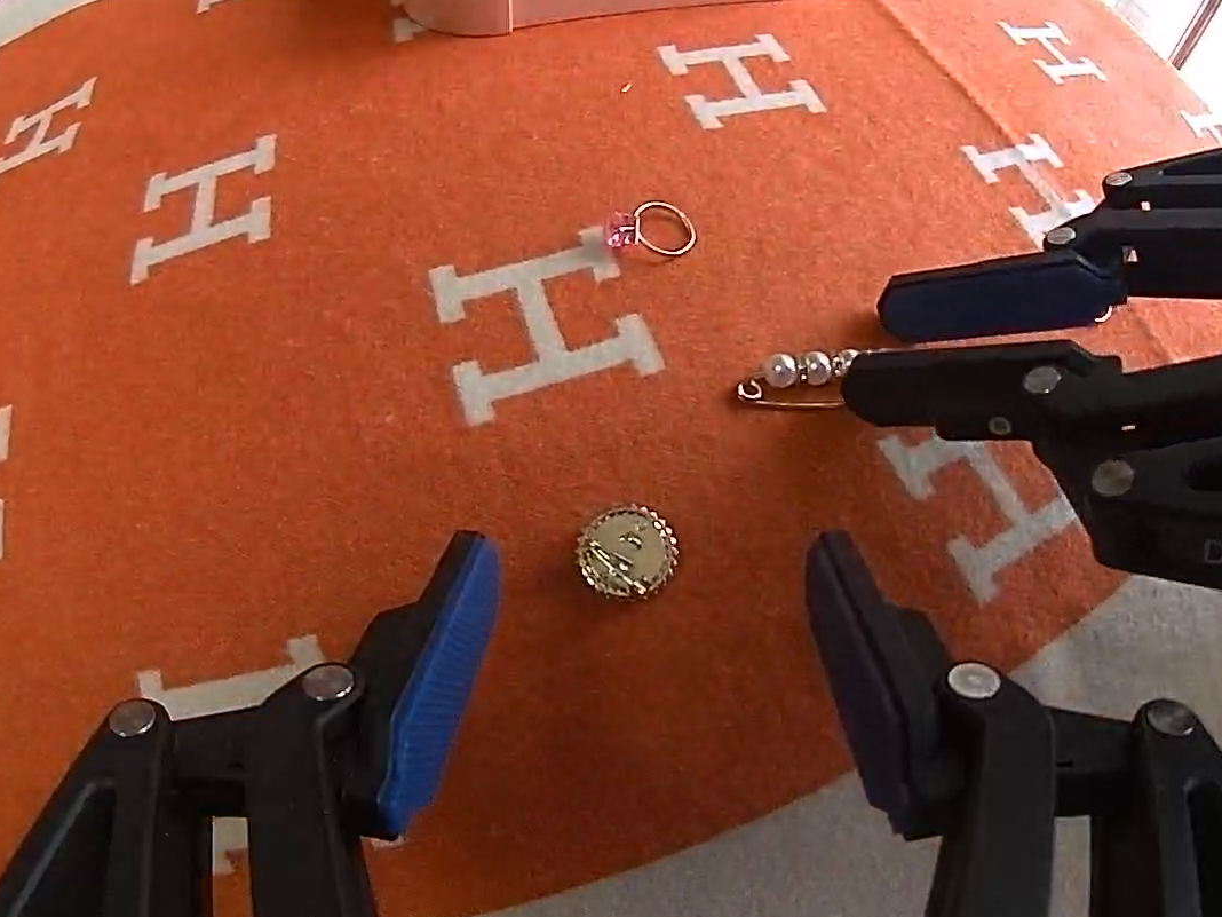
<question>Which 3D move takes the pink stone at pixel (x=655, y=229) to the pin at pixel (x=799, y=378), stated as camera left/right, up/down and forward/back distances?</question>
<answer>Right by 1.3 in, down by 1.5 in, back by 0.9 in.</answer>
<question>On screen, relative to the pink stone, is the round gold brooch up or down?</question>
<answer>Down.</answer>
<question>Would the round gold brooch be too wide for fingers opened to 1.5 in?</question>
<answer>Nope.</answer>
